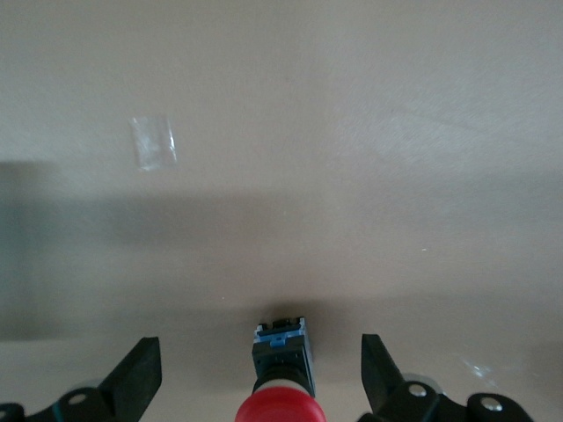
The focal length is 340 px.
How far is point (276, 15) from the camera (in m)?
0.19
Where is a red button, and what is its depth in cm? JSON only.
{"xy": [276, 403], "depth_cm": 13.6}
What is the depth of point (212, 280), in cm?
20.7
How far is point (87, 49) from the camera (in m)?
0.19
